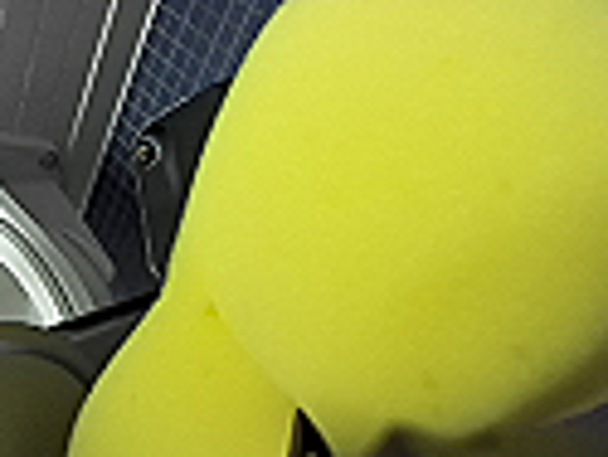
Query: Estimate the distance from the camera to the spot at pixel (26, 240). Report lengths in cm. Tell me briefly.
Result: It's 72.4 cm away.
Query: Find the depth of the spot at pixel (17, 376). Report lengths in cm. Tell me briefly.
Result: It's roughly 16.1 cm from the lens.
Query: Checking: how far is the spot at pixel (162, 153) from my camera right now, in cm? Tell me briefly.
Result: The spot at pixel (162, 153) sits about 70.8 cm away.
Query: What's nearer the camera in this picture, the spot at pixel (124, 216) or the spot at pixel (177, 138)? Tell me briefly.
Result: The closer one is the spot at pixel (177, 138).
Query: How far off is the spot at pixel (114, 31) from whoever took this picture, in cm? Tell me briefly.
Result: That's 101.1 cm.
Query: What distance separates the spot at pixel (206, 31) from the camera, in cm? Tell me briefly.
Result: About 94.5 cm.
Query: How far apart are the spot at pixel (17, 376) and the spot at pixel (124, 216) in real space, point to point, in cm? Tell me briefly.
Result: roughly 107.9 cm
